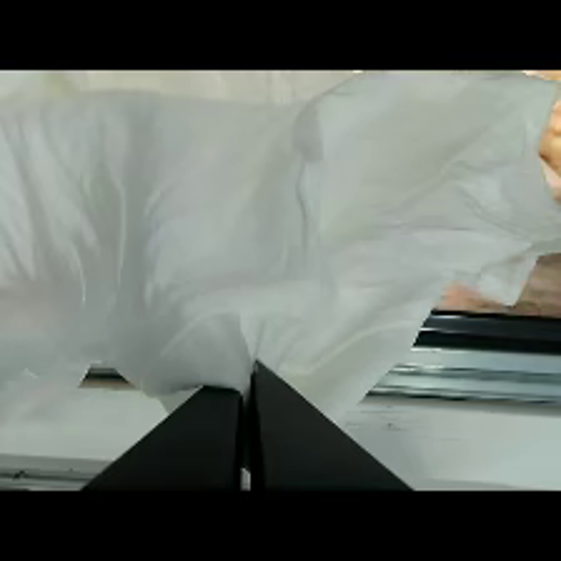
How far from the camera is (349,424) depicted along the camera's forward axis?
1.426 ft

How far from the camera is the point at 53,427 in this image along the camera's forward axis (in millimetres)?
450

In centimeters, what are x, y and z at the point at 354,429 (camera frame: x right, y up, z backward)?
(8.4, -9.2, -43.6)

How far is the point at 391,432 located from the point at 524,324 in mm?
123

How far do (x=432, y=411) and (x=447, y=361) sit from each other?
0.041m

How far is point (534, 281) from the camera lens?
0.397 metres

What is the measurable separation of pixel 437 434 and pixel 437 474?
0.033m

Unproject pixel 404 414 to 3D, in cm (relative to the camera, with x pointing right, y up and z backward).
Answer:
(12.1, -7.9, -43.2)

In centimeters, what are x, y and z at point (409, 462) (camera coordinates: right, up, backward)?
(12.7, -11.7, -44.1)

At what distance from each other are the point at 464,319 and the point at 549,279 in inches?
2.42

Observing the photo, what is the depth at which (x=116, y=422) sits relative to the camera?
444 mm

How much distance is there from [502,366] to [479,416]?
4.2 centimetres

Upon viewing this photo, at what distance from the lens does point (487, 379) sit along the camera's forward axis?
16.63 inches

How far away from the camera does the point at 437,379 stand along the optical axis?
0.424 meters

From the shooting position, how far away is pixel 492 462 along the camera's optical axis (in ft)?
1.441

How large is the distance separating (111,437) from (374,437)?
0.202m

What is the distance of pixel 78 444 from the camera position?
1.481 feet

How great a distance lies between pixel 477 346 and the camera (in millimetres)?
415
